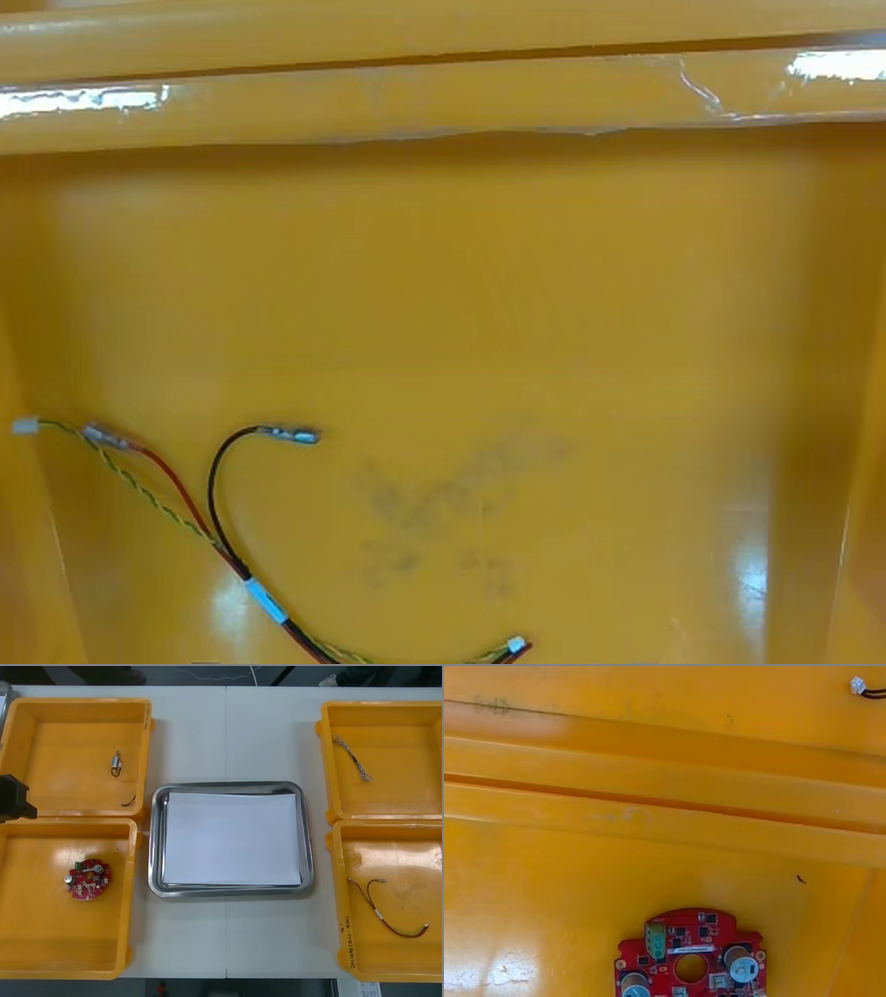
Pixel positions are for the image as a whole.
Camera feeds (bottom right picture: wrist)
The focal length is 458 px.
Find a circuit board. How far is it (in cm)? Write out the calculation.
Location: (691, 974)
Edge pixels: (615, 977), (765, 977)
Span in pixels = 765 - 615 = 150 px
Real span ≈ 9.2 cm
Distance = focal length · real span / span in pixels = 458 · 9.2 / 150 = 28.1 cm
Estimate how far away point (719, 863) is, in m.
0.26
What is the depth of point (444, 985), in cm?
28.2
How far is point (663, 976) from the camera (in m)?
0.27
